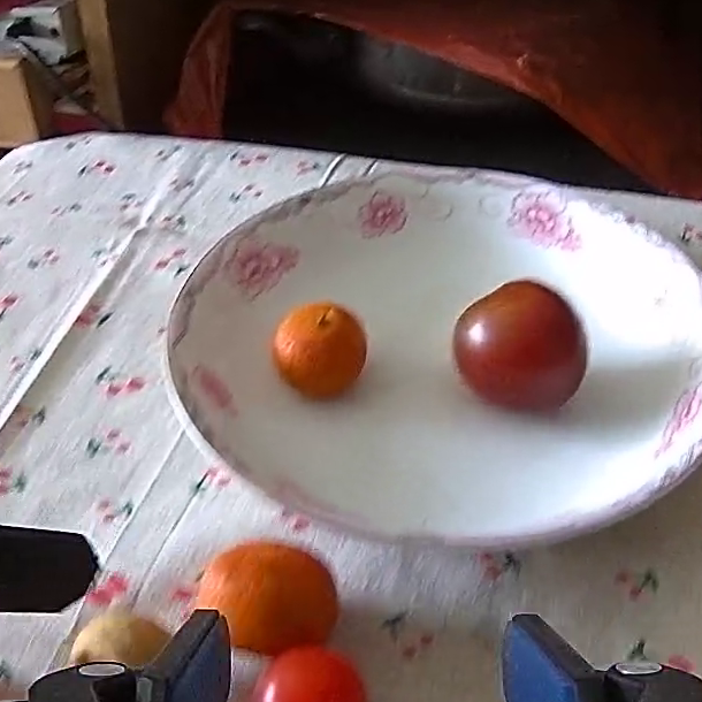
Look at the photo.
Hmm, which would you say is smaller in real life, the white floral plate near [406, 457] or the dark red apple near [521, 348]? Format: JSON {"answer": "dark red apple"}
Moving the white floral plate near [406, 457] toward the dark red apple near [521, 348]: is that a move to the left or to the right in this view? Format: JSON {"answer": "right"}
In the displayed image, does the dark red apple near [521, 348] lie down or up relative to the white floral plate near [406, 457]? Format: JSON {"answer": "up"}
